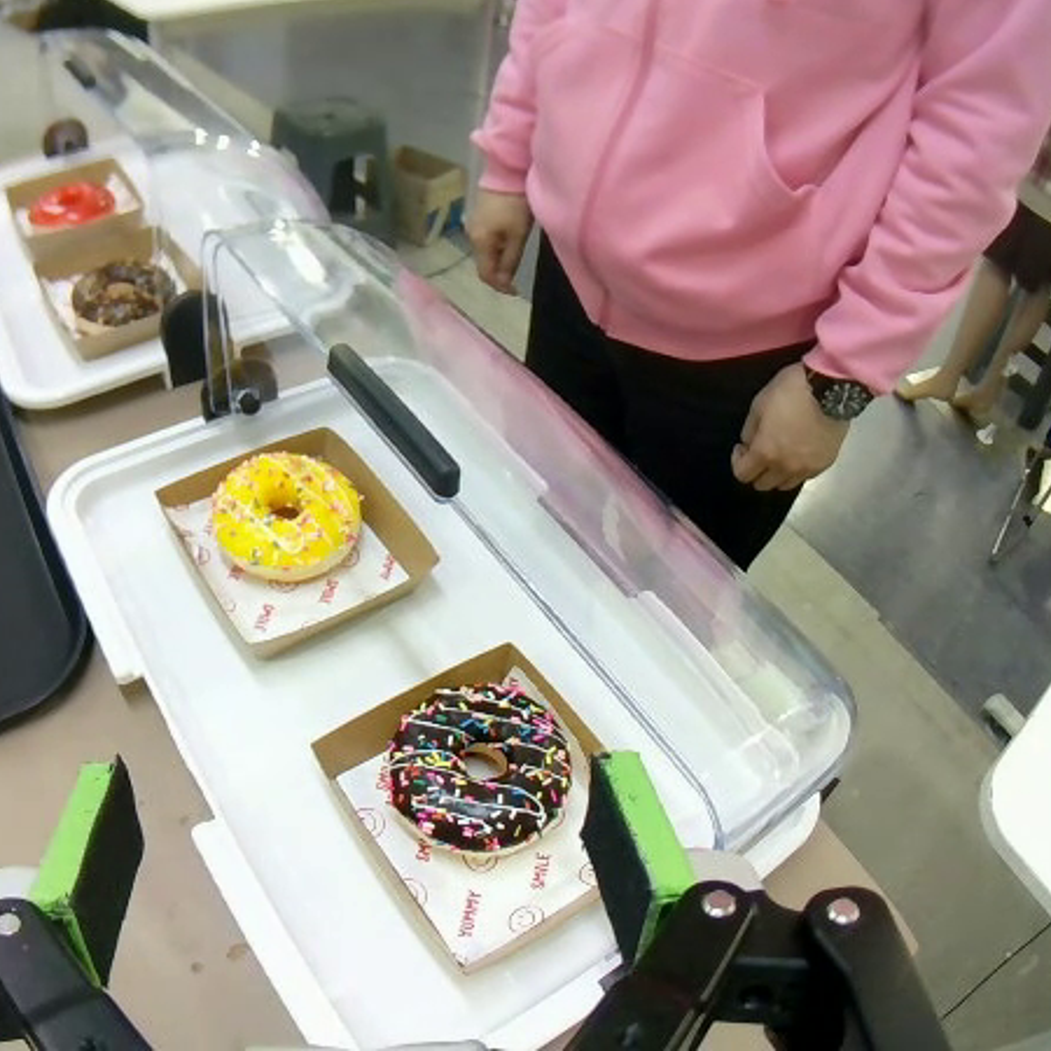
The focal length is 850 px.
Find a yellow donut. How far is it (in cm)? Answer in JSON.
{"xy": [286, 512], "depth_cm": 53.3}
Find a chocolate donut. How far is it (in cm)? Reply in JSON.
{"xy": [120, 293], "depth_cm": 69.0}
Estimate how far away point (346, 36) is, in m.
2.352
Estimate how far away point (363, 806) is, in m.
0.421
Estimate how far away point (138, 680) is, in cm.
46.9
